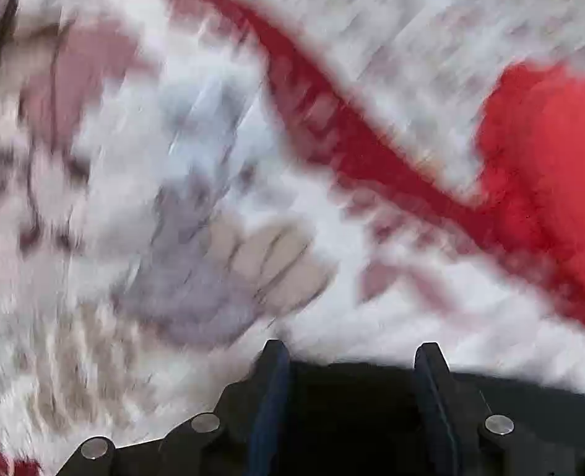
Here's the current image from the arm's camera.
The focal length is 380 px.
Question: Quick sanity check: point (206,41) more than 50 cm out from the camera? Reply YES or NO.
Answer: NO

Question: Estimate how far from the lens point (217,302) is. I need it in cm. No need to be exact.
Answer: 21 cm

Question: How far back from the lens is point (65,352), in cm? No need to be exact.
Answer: 16 cm

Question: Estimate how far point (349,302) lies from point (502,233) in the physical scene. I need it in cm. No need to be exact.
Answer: 20 cm

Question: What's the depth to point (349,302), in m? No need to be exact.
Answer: 0.22 m

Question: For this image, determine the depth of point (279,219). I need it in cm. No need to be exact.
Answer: 27 cm

